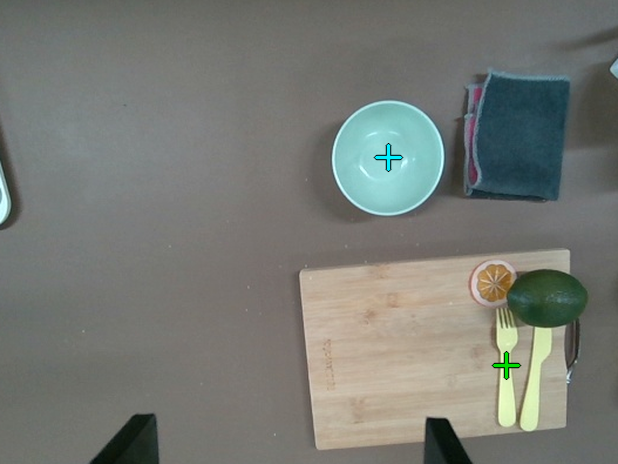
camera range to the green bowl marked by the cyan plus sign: 52.4 cm.
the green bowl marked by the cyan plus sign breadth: 12.1 cm.
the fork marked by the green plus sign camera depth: 57.0 cm.
